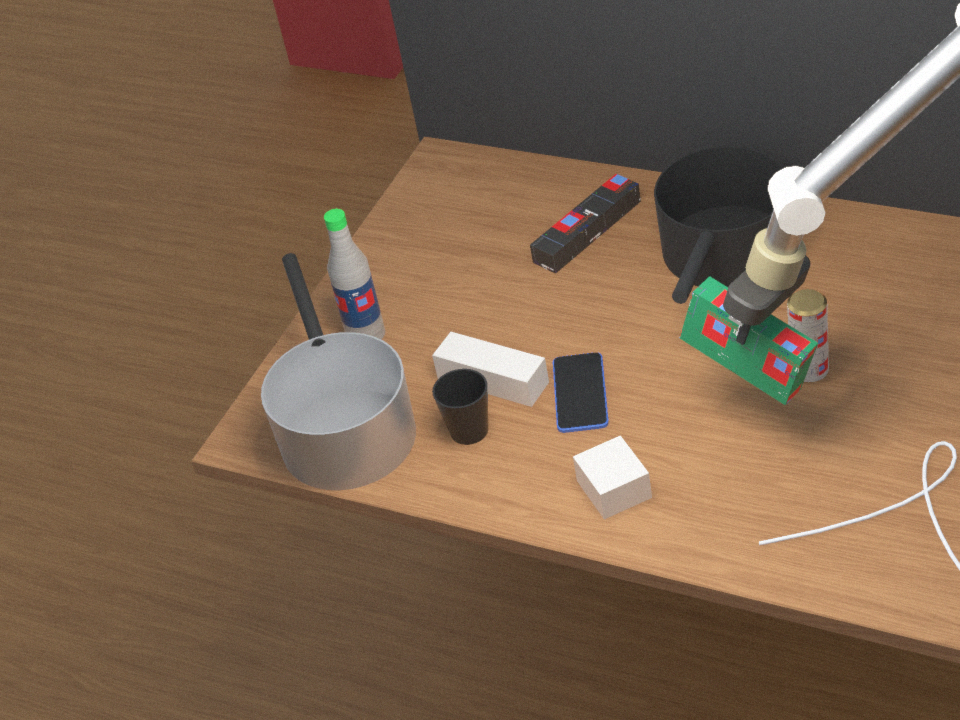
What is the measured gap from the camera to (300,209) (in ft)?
14.297

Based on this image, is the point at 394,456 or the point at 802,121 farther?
the point at 802,121

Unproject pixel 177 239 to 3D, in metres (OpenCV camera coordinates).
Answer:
(-0.736, -0.293, 4.346)

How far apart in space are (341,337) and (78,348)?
1733mm

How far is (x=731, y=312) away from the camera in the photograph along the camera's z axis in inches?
86.98

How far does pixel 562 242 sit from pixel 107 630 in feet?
4.397

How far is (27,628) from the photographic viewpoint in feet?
11.522

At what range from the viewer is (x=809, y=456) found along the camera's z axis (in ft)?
7.809

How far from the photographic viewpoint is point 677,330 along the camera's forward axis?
259.6 cm

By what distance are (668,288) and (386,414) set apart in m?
0.512

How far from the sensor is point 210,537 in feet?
11.856

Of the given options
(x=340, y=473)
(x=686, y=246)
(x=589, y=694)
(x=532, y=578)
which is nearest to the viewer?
(x=340, y=473)

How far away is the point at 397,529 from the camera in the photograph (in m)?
3.552

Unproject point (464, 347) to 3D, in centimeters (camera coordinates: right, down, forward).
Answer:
(-2.2, -1.8, 256.3)

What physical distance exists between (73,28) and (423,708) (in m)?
2.705

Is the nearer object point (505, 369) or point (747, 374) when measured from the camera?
point (747, 374)

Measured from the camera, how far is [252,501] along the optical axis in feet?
12.036
